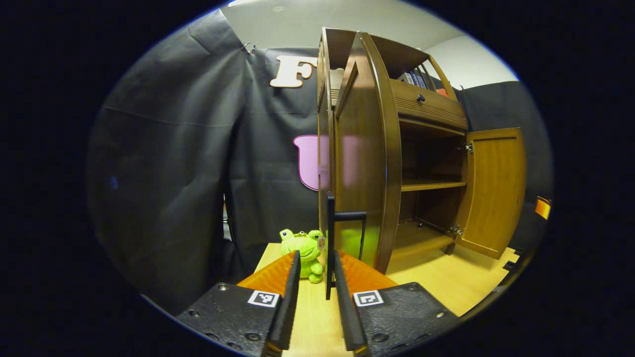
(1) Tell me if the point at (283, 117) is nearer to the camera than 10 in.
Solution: no
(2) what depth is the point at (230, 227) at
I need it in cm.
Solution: 57.5 cm
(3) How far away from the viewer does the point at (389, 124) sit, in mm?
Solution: 131 mm
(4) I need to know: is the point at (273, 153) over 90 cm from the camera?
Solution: no
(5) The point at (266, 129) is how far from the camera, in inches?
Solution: 26.4 in
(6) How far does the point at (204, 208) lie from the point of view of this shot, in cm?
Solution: 36.8 cm
